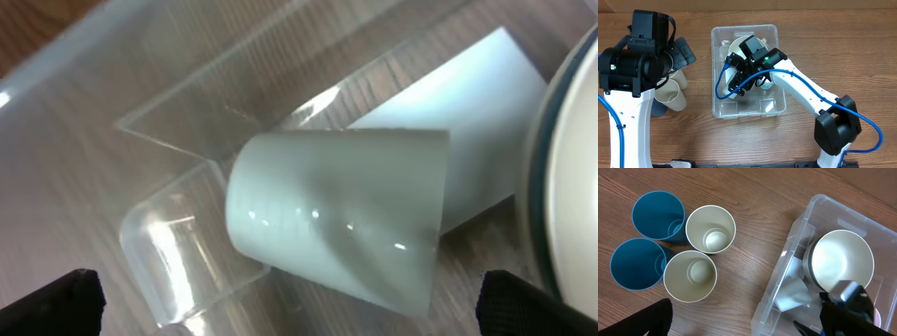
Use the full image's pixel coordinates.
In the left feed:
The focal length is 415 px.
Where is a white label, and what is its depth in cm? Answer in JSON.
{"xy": [467, 107], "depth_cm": 21.0}
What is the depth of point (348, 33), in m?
0.231
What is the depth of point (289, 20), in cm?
24.0
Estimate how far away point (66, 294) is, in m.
0.081
